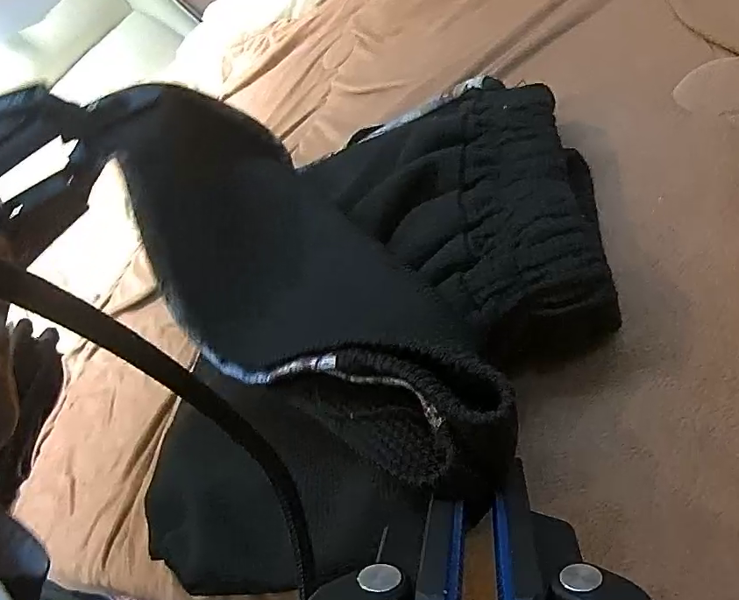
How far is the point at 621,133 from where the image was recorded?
250 mm

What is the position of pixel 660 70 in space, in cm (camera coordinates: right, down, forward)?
(15.3, -13.0, 25.7)

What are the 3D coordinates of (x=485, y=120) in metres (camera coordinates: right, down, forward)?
(0.049, -0.081, 0.238)

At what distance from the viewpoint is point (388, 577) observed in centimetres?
8.4

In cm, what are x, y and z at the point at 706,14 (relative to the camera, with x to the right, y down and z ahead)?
(19.0, -17.7, 25.7)

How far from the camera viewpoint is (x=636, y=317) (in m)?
0.190

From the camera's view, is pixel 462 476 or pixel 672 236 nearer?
pixel 462 476

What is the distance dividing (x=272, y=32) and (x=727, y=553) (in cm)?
109.7

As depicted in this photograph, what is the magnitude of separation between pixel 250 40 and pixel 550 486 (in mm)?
1105

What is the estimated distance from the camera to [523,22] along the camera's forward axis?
15.30 inches

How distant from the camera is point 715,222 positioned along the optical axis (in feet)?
0.610

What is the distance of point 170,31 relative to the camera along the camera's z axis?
1.666 m

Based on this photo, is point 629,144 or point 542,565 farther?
point 629,144

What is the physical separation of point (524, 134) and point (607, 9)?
0.652 ft

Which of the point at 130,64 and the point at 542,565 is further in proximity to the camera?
the point at 130,64

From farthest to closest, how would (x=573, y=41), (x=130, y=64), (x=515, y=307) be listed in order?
(x=130, y=64), (x=573, y=41), (x=515, y=307)

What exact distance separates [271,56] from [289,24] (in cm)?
16.4

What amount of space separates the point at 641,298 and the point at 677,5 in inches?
8.85

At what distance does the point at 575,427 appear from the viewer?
18.3 centimetres

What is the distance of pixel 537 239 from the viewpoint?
0.609 feet

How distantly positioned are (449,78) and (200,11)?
5.440ft

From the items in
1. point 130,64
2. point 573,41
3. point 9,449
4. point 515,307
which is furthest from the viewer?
point 130,64

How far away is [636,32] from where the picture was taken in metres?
0.292
